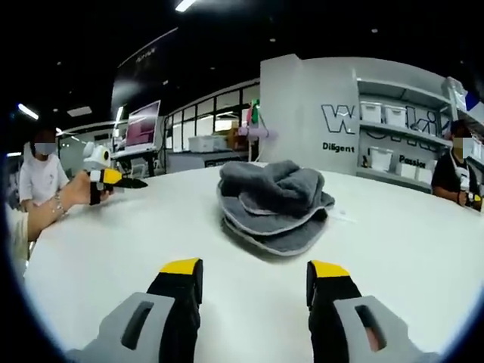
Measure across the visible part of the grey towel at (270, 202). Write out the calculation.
Physical size ≈ 20.4 cm
Edge pixels: (219, 182), (323, 223)
Size in the image = √((323 - 219)² + (223 - 182)²) = 112 px
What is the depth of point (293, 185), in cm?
25.2
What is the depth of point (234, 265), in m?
0.17
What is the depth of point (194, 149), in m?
2.39
